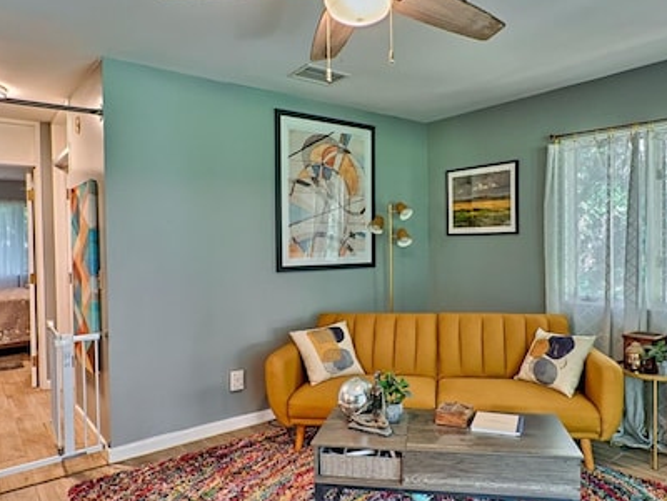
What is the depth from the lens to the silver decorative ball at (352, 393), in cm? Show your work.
Opposite edges: (353, 376), (353, 414)
Actual size parallel to the image plane ≈ 18.2 cm
Size in the image = 414 − 376 = 38 px
Focal length ≈ 490 px
Distance from the camera = focal length × actual size / size in the image = 490 × 18.2 / 38 = 234.7 cm
